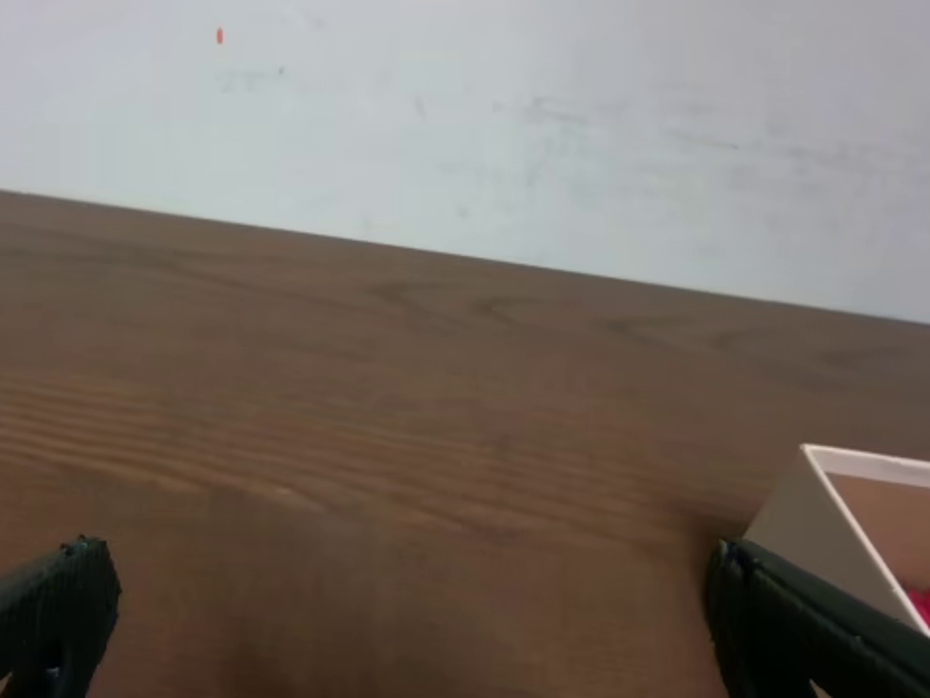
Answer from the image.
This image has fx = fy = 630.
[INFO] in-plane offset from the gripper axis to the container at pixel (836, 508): Right 15.1 cm / down 7.3 cm
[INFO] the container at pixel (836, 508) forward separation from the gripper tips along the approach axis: 10.0 cm
